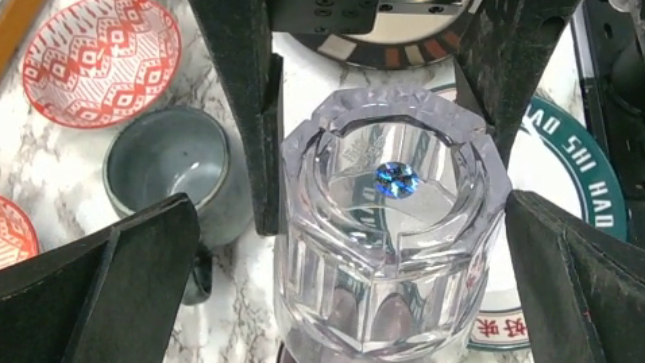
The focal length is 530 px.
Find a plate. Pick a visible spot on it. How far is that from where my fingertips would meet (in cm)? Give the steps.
Where the fingertips would meet: at (350, 203), depth: about 14.9 cm
Plate: at (103, 57), depth: about 44.4 cm
Ahead = object depth - fingertip depth = 44.4 - 14.9 = 29.5 cm
Right of the fingertips: about -22.4 cm
Down from the fingertips: about -8.7 cm
Straight-line distance = sqrt(ahead^2 + right^2 + down^2) = sqrt(29.5^2 + (-22.4)^2 + (-8.7)^2) = 38.0 cm
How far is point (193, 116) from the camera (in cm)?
35.0
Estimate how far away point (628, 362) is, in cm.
8.0
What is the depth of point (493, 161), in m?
0.152
